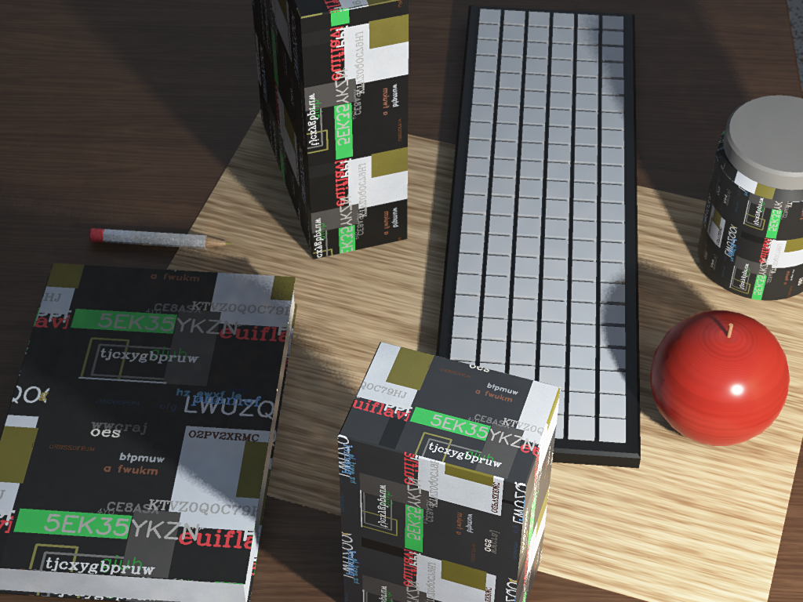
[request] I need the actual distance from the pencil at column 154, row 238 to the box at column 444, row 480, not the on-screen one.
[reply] 0.386 m
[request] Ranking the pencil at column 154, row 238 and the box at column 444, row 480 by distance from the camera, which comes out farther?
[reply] The pencil
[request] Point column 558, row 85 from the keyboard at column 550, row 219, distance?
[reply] 0.142 m
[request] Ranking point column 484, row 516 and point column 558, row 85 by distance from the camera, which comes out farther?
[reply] Point column 558, row 85
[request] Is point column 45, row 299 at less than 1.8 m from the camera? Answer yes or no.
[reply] Yes
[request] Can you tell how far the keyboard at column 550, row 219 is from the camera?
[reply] 1.150 m
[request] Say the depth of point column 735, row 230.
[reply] 1.081 m
